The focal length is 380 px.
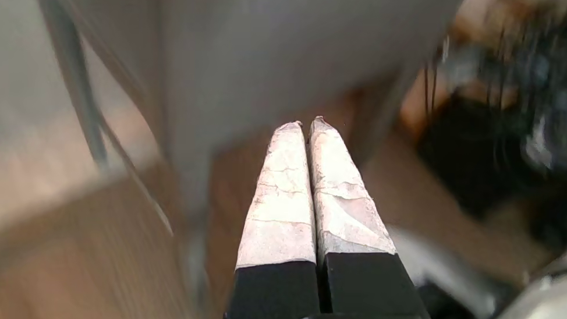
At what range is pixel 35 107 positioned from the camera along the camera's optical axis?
96.4 centimetres

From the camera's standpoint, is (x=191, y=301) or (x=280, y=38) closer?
(x=280, y=38)

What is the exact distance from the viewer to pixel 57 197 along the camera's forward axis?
2.788ft

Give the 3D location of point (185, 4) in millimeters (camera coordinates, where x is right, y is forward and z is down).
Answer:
(-54, 207, -86)

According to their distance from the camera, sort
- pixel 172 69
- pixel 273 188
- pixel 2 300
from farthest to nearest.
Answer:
pixel 2 300 > pixel 172 69 > pixel 273 188

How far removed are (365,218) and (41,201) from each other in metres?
0.943

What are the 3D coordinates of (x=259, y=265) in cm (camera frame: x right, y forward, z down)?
(-0.5, 7.8, 2.2)

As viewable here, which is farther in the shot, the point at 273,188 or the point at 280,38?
the point at 280,38

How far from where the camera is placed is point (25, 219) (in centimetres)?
80.8

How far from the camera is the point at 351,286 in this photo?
0.073m

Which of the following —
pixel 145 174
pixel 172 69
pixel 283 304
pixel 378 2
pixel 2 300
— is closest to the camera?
pixel 283 304

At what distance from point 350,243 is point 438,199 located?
1.052 meters

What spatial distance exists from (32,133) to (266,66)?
885 mm

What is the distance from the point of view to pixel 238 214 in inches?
36.39

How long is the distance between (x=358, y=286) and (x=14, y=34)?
1.358 metres

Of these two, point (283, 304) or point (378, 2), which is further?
point (378, 2)

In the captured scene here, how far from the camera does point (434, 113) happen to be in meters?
0.995

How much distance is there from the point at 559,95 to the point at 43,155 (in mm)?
1143

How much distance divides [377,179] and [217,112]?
82.0 cm

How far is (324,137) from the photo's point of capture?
0.380ft

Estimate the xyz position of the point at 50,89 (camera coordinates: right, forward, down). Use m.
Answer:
(-0.636, 1.005, -0.190)

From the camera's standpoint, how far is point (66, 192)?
861 millimetres

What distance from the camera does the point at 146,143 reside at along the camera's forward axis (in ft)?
3.216
